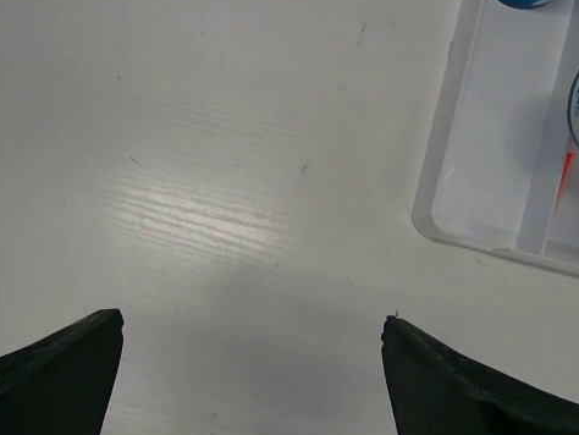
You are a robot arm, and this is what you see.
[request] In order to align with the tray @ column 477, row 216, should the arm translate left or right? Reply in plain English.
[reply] Hmm, right.
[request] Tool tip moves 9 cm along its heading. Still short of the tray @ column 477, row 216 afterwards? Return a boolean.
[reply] True
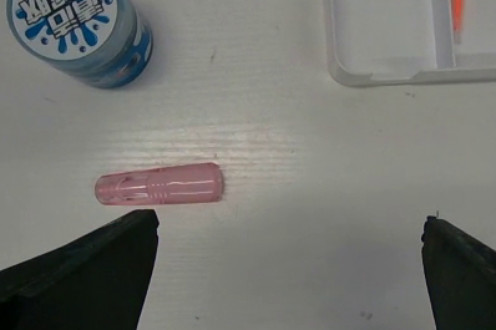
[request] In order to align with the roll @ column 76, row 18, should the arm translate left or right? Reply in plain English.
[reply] Hmm, left.
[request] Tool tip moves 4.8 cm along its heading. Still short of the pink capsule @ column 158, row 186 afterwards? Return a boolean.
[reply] True
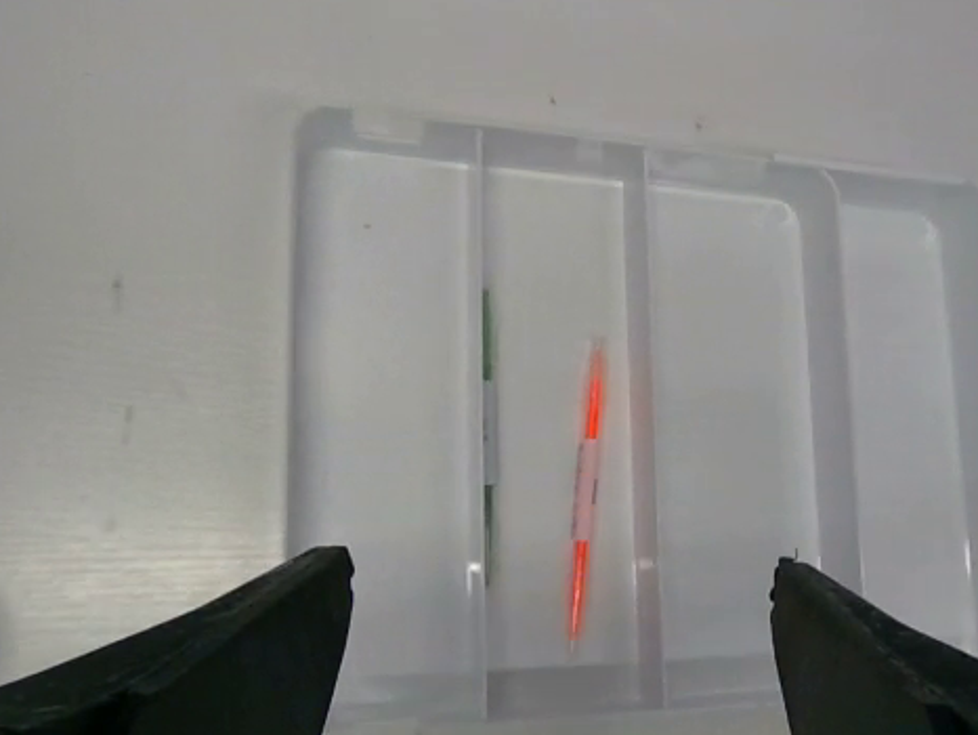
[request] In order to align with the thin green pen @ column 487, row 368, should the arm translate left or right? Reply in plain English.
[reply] Hmm, left.
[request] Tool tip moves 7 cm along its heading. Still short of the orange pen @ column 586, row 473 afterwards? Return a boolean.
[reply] True
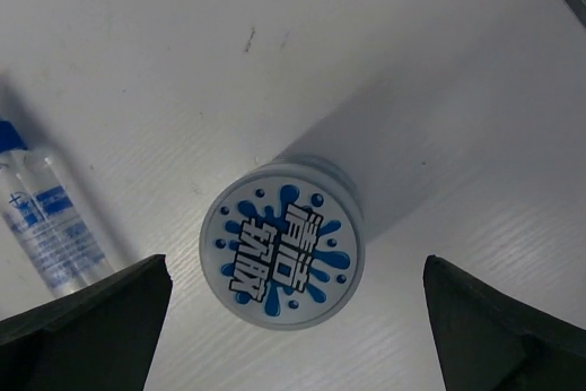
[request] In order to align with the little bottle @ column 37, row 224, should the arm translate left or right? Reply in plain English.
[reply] Hmm, left.
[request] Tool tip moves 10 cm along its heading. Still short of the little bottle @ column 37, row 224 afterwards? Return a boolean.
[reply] False
